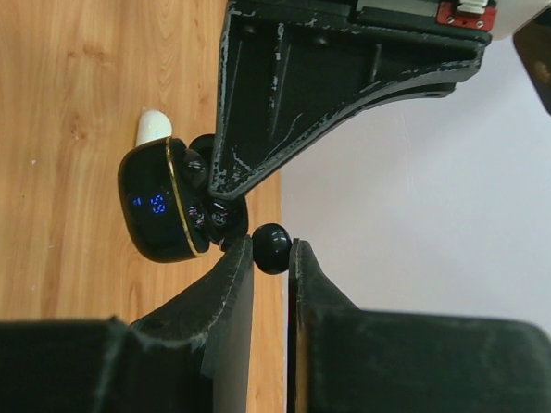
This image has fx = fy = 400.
(1) Can you tell how far the point at (172,14) is from the camera?
Solution: 52.5 cm.
(2) Tell me whether the point at (231,114) is closer to the camera than the point at (480,43). True or false?
Solution: False.
(3) I want to know how far the point at (257,235) is from the camera.
Solution: 14.5 cm.
(4) How far from the camera would you say the point at (83,123) is?
Solution: 38.3 cm.
(5) Can you see whether the point at (538,31) or the point at (495,161) is farther from the camera?
Solution: The point at (495,161).
(6) Distance from the point at (257,235) to the point at (480,43)?
Solution: 10.6 cm.
(7) How far is it from the point at (172,14) over to the point at (538,31)?
Solution: 48.1 cm.
